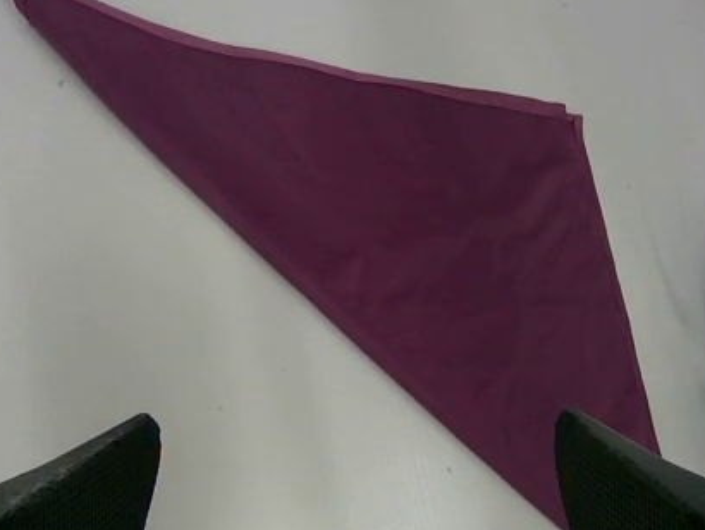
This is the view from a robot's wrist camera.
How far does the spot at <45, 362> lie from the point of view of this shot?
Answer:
378 millimeters
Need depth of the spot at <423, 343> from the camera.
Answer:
486 millimeters
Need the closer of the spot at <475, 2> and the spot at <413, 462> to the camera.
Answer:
the spot at <413, 462>
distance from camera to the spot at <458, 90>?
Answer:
592 millimeters
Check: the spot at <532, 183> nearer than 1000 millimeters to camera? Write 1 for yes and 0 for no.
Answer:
1
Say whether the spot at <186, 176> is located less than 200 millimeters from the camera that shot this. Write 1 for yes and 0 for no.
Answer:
0
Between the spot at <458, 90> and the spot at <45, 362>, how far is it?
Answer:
398 millimeters
